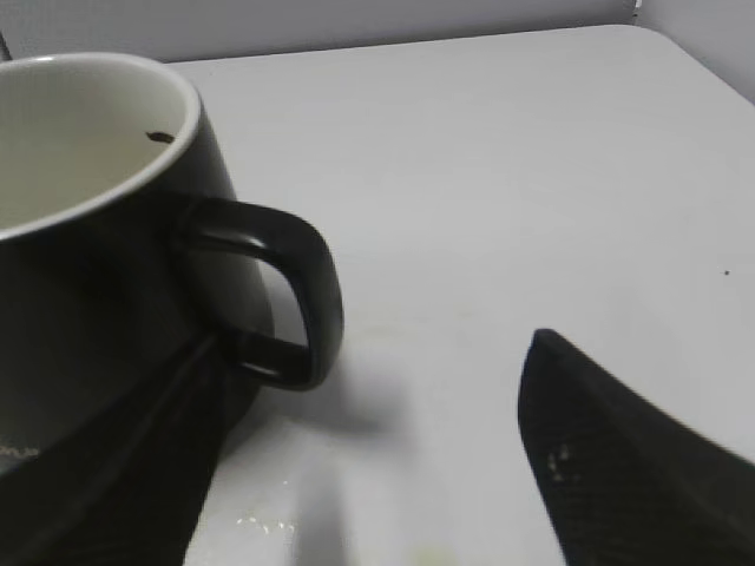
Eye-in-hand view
- To make the black mug at 126,235 bump the handle at 274,236 by a sideways shove, should the shove go leftward or rightward, as the camera sees it?
= rightward
- Sorting the handle at 274,236 and the black mug at 126,235 by pixel x in ascending order, which comes first, the handle at 274,236 or the black mug at 126,235?
= the black mug
